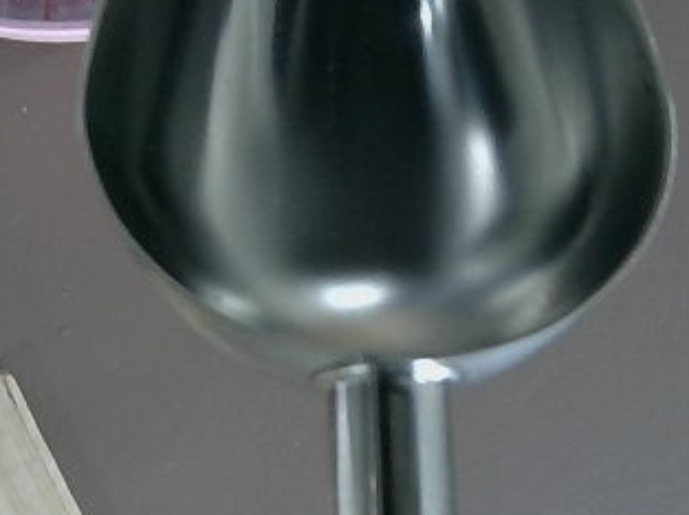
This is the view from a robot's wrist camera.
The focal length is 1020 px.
* **camera range to pixel (289, 351):** 11 cm
* **farther object (pixel (452, 505) | pixel (214, 463)):** pixel (214, 463)
* **shallower of pixel (89, 93) and pixel (31, 205):** pixel (89, 93)
* **pixel (604, 152) distance from lens:** 12 cm
* **pixel (124, 183) camera depth:** 12 cm
